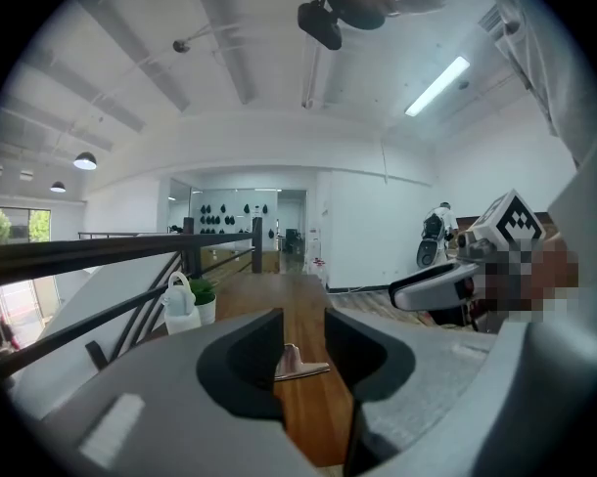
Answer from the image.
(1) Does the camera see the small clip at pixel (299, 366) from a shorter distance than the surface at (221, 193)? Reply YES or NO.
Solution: YES
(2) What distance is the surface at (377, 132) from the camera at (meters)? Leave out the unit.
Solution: 2.280
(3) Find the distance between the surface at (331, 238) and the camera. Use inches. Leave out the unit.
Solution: 96.2
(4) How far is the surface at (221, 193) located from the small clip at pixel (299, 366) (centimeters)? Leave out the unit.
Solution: 477.6
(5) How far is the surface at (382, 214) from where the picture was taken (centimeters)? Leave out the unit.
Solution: 239.6
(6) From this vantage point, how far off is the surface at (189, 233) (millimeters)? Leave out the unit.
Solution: 2363
